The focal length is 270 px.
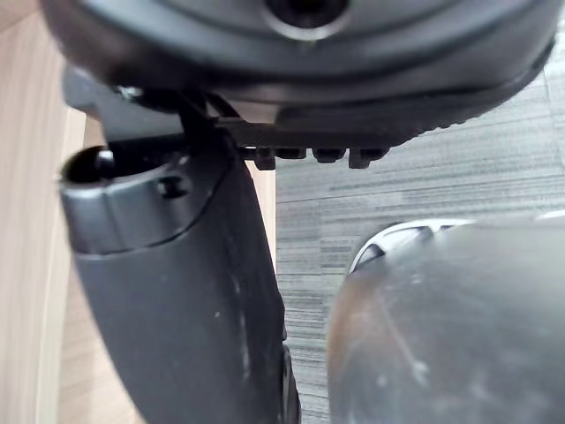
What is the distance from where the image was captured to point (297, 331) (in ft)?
2.072

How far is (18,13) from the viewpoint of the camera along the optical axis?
0.317 metres

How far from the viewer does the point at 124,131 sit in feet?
0.168

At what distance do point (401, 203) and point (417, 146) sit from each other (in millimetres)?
127

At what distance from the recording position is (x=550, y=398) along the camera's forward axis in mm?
106

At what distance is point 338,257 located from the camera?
61.1cm

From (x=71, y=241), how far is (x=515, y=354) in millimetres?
187

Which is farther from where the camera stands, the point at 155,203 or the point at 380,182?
the point at 380,182

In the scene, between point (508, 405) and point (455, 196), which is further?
point (455, 196)

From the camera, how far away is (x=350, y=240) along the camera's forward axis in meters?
0.603

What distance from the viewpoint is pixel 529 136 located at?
497mm

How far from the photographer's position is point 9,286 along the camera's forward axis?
0.303 metres

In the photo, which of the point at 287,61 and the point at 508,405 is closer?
the point at 287,61

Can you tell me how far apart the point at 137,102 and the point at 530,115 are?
681 millimetres

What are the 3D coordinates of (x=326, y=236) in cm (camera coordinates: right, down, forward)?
(8.6, 4.7, 62.8)

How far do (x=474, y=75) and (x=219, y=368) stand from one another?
0.271 ft

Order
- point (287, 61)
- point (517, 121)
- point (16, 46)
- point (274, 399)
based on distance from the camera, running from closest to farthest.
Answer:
1. point (287, 61)
2. point (274, 399)
3. point (16, 46)
4. point (517, 121)

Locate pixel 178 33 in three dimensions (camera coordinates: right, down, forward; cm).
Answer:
(-1.6, -2.7, 3.9)

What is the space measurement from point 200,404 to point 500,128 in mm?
659

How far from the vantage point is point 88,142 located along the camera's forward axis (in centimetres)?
28.0

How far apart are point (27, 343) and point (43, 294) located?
0.194 feet

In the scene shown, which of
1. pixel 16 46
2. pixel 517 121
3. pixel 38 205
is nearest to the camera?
pixel 38 205

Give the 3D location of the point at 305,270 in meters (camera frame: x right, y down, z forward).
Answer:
(0.038, 0.130, 0.638)
